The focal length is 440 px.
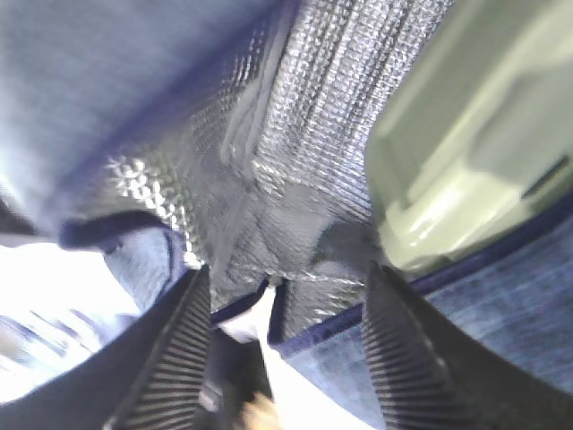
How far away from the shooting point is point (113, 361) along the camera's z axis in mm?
74

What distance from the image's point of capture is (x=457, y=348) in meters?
0.078

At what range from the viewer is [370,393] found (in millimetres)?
152

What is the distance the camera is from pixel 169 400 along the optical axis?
0.083m

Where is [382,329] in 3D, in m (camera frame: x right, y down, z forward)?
(0.021, 0.029, 0.100)

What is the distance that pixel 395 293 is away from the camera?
97 millimetres

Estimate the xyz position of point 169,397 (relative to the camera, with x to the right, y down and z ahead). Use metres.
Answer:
(-0.022, 0.037, 0.083)

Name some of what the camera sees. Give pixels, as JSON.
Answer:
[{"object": "lunch box", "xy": [474, 152]}]

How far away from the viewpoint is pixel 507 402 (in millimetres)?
61

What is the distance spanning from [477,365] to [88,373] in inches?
2.47

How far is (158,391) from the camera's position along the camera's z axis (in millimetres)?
76

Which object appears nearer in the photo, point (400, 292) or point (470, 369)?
point (470, 369)

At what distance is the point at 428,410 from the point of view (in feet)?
0.238

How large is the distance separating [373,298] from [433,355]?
3.3 centimetres

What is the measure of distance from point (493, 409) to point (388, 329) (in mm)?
38

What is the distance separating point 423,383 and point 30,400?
2.40 inches
